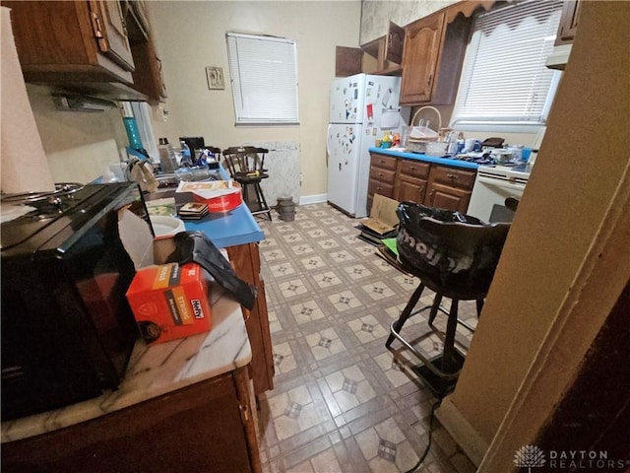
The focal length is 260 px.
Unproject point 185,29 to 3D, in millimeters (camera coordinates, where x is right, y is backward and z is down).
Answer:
(-1355, -2682, -2169)

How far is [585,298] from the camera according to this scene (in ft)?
1.54

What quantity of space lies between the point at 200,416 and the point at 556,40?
249cm

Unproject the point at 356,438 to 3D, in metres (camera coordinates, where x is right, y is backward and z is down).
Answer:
(0.17, -1.03, 0.81)

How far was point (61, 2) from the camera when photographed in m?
0.63

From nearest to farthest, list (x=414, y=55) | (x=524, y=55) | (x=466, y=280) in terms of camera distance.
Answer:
(x=466, y=280) → (x=524, y=55) → (x=414, y=55)

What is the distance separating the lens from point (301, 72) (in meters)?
3.21

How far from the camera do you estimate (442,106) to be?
272 cm

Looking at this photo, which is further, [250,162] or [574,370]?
[250,162]

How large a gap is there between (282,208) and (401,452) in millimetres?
2631

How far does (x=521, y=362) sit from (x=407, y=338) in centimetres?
76

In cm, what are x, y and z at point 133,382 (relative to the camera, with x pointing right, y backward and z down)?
(-30, -42, 24)

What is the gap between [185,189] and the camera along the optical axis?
1.14 metres

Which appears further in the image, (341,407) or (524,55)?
(524,55)

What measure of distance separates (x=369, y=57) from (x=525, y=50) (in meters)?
1.90

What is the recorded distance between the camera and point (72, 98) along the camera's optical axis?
3.55 feet

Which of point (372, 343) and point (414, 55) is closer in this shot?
point (372, 343)

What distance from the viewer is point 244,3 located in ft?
9.11

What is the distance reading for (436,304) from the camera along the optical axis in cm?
140

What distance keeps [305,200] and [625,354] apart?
11.6ft

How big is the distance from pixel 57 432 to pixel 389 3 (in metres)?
3.98

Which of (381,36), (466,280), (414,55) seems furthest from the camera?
(381,36)

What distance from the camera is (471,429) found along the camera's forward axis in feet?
3.13
